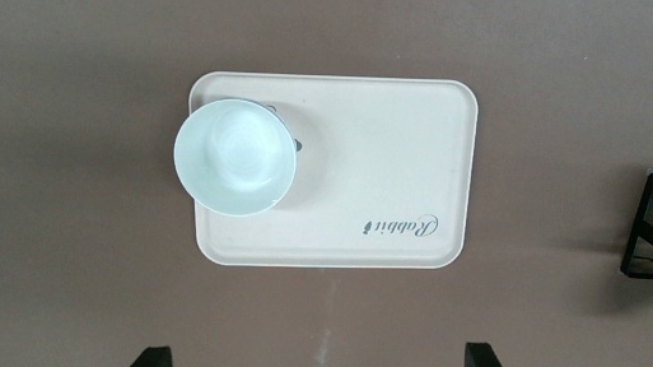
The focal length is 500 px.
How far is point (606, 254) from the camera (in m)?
0.599
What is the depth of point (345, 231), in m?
0.573
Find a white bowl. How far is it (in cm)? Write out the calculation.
Position in the image: (234, 149)
Endpoints: (175, 157), (295, 157)
Size in the image = 295 - 175 = 120 px
Physical size ≈ 11.9 cm
Depth = focal length × physical size / size in the image = 500 × 11.9 / 120 = 49.6 cm
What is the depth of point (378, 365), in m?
0.628
